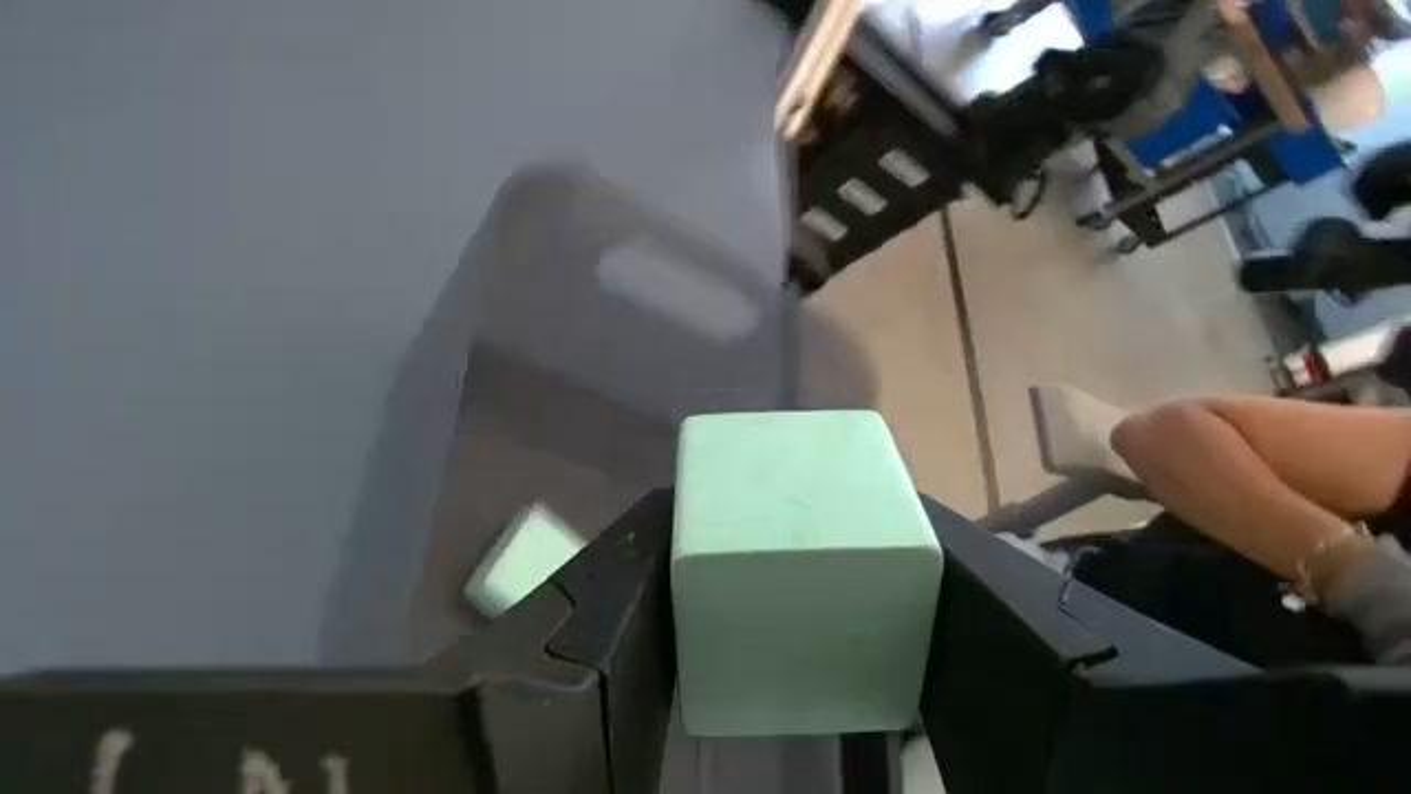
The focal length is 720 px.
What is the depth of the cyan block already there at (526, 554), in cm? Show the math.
Real size ≈ 3.5 cm
Edges: (473, 608), (562, 519)
Size in pixels = √((562 - 473)² + (608 - 519)²) = 126 px
Depth = focal length × real size / size in pixels = 720 × 3.5 / 126 = 20.0 cm
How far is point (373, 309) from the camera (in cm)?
21.9
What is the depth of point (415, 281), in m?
0.23
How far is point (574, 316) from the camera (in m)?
0.23
